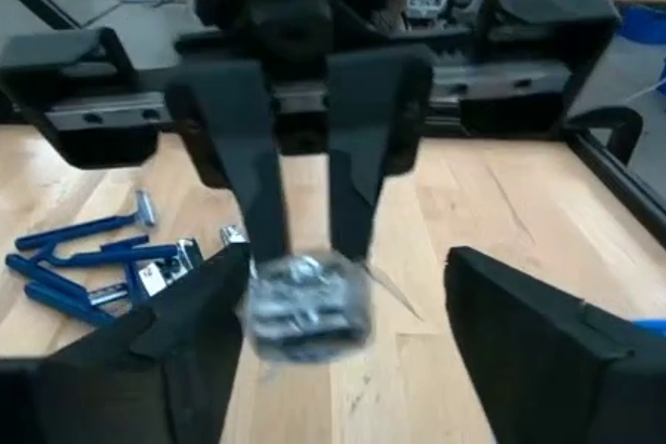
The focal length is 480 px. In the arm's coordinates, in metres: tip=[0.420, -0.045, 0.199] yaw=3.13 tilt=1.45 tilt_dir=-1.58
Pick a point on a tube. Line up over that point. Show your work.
Tube: pixel (302, 304)
Going straight down, the gripper lands at: (343, 269)
Error right in the image: about -0.009 m
Error up in the image: about -0.006 m
Image right, in the arm's axes = (cos(yaw), sin(yaw)) = (cos(3.13), sin(3.13)) = (-1.000, 0.012)
Image up, in the arm's axes = (-sin(yaw), cos(yaw)) = (-0.012, -1.000)
Move = error right * image right + error up * image up = -0.009 * (-1.000, 0.012) + (-0.006) * (-0.012, -1.000) = (0.009, 0.006) m
New position = tip + move = (0.420, -0.045) + (0.009, 0.006) = (0.429, -0.039) m
Distance to move = sqrt(0.009^2 + 0.006^2) = 0.011 m
Lined up before the move (within 0.02 m)? 0.011 < 0.02, so yes
